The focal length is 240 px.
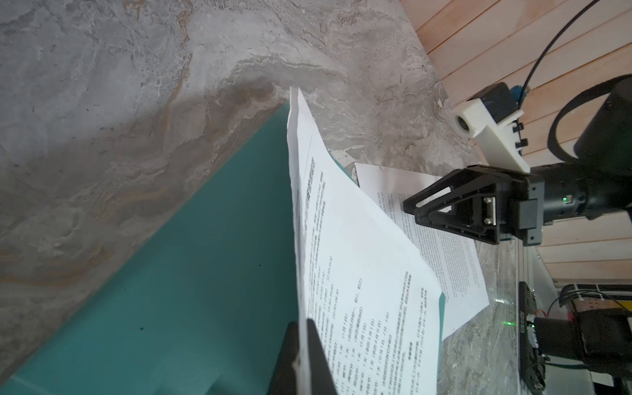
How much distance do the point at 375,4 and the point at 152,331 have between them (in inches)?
20.44

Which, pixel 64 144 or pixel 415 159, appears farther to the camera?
pixel 415 159

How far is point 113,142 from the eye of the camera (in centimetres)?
13.1

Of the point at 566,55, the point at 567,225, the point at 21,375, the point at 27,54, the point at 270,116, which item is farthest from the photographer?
the point at 567,225

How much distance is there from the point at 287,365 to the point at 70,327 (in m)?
0.11

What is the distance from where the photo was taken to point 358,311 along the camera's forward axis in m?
0.22

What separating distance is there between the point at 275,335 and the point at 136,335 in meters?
0.09

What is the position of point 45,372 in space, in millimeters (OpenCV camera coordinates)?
(-120, 72, 96)

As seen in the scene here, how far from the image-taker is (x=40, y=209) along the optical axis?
10.6cm

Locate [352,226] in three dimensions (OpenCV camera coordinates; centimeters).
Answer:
(3.5, 2.7, 23.5)

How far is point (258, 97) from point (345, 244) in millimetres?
147

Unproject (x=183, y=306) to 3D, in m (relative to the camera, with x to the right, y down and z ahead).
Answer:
(-0.079, 0.061, 0.135)

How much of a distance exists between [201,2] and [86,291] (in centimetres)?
21.3

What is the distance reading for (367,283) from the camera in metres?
0.23

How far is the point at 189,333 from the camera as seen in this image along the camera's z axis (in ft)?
0.44

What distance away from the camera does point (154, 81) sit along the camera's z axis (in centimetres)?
15.4

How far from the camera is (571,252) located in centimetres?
70.2

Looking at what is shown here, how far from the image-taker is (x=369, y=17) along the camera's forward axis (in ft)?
1.28

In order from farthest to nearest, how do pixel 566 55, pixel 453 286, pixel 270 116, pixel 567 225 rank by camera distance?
pixel 567 225 > pixel 566 55 > pixel 453 286 > pixel 270 116

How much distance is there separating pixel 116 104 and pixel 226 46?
103mm

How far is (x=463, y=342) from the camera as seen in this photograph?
1.117 ft

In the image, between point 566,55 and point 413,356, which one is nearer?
point 413,356
